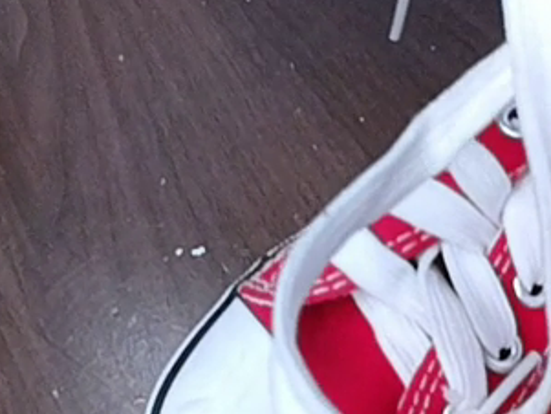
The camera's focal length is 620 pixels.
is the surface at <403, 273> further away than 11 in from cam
nope
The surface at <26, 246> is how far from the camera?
9.0 in
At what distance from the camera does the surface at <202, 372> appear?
5.3 in
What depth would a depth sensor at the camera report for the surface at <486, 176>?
4.8 in
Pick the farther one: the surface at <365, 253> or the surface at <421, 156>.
the surface at <365, 253>
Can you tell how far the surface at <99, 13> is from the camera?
10.8 in
